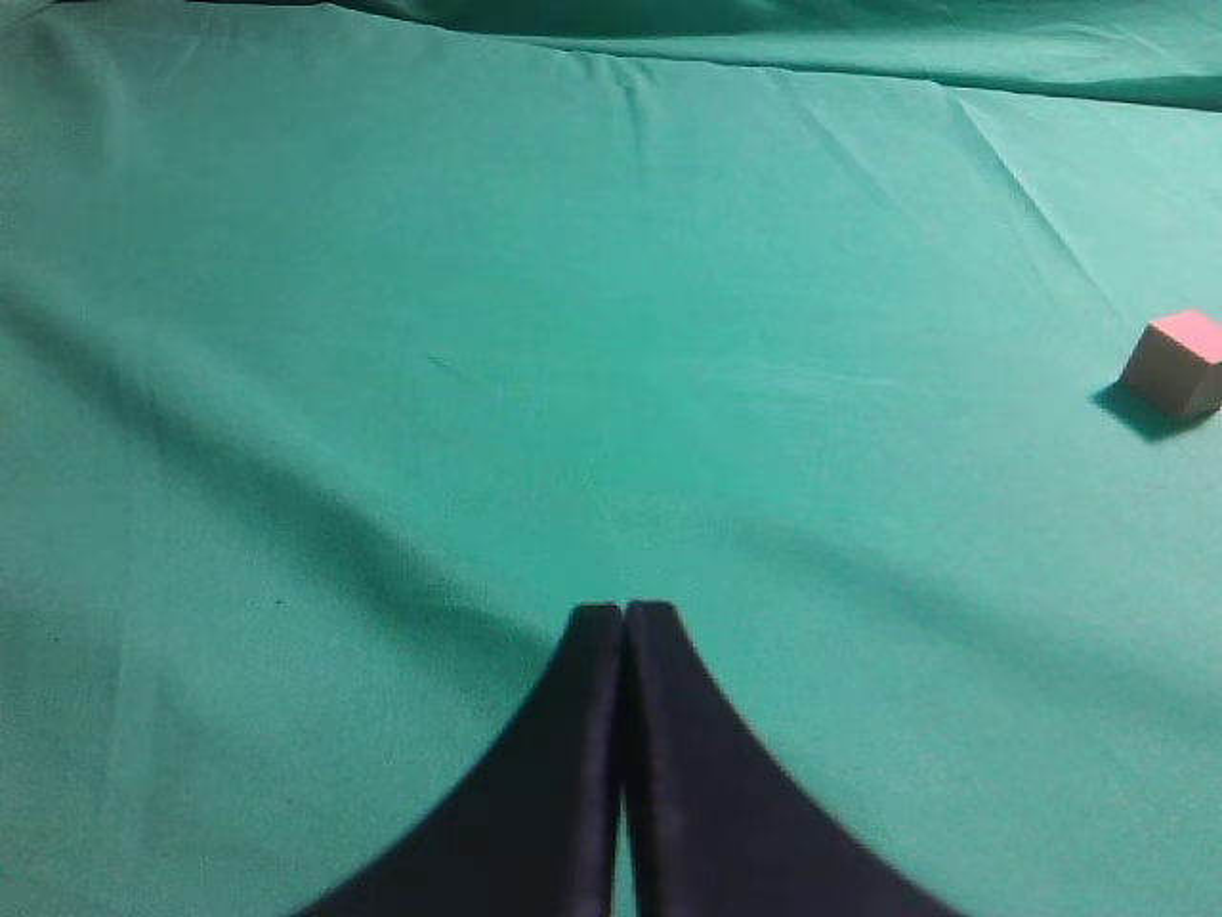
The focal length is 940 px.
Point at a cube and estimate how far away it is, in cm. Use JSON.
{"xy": [1173, 367], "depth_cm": 39.1}
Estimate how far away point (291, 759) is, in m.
0.256
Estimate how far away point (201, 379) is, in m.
0.378
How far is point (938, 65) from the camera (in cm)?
67.7
